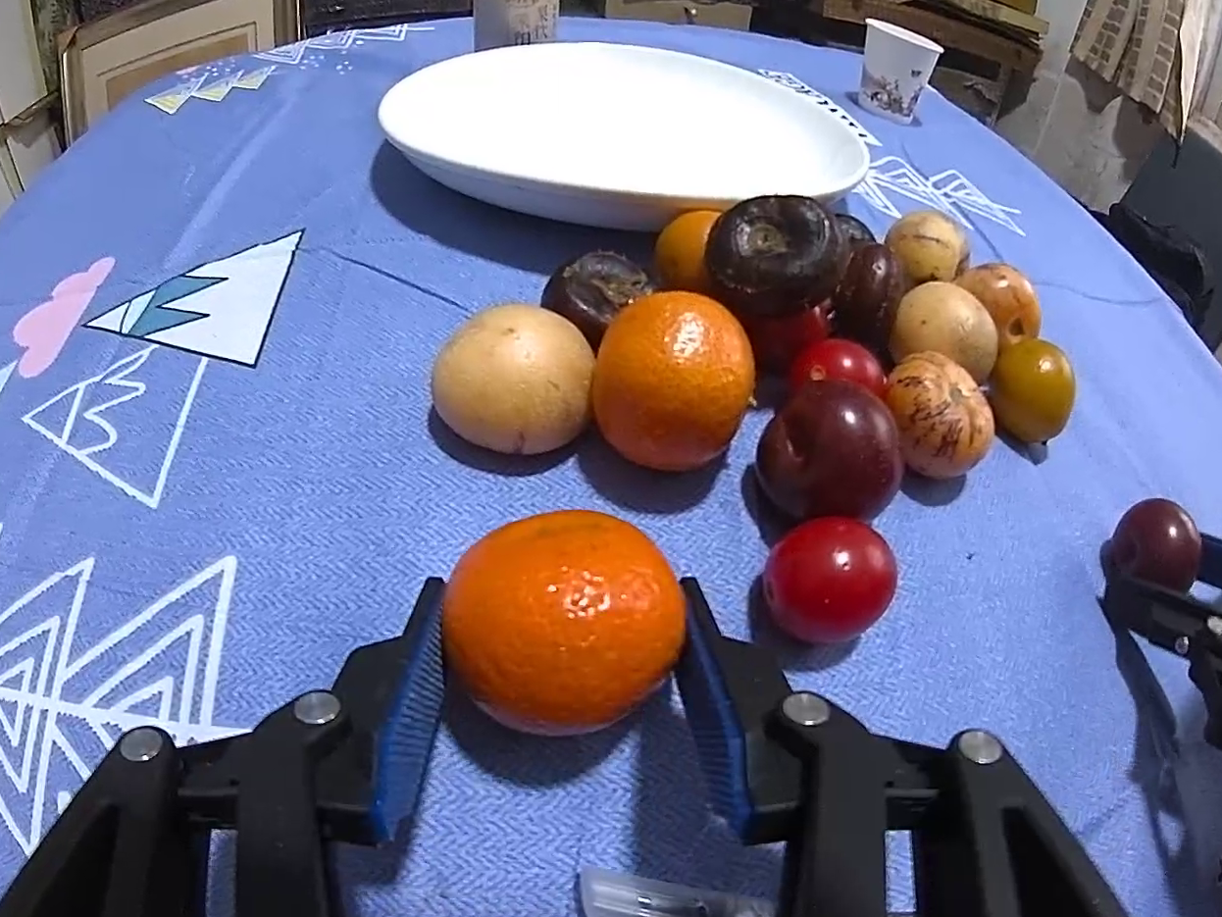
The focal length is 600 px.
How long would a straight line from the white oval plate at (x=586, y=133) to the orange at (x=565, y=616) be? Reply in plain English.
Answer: Somewhere around 29.5 cm.
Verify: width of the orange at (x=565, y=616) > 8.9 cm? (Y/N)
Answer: N.
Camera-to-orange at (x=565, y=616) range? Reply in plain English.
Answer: Around 9.4 cm.
